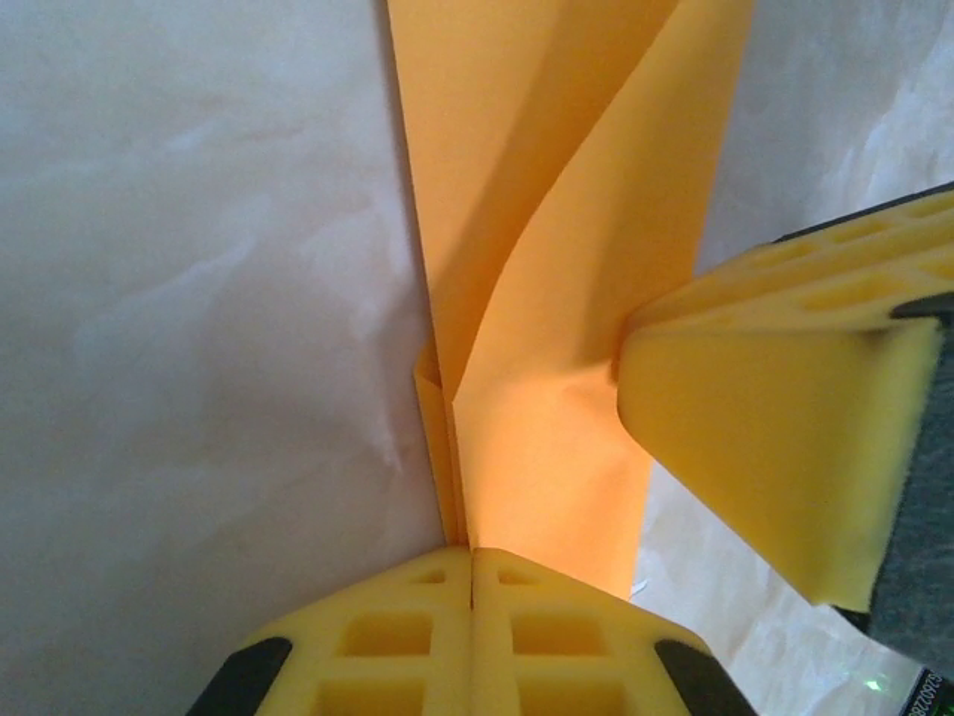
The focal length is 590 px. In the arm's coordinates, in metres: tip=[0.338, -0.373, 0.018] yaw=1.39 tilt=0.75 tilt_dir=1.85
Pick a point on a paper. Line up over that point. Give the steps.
Paper: pixel (564, 123)
Going straight down, the gripper lands at: (464, 572)
Gap right in the picture: about 0.015 m
Gap up in the picture: about 0.071 m
Picture right, in the arm's axes = (cos(yaw), sin(yaw)) = (cos(1.39), sin(1.39)) = (0.180, 0.984)
Picture up, in the arm's axes = (-sin(yaw), cos(yaw)) = (-0.984, 0.180)
Move = gap right * picture right + gap up * picture up = 0.015 * (0.180, 0.984) + 0.071 * (-0.984, 0.180) = (-0.067, 0.028) m
New position = tip + move = (0.338, -0.373) + (-0.067, 0.028) = (0.271, -0.345) m
Distance to move = sqrt((-0.067)^2 + 0.028^2) = 0.073 m
Already lined up (within 0.02 m)? 0.073 >= 0.02, so no
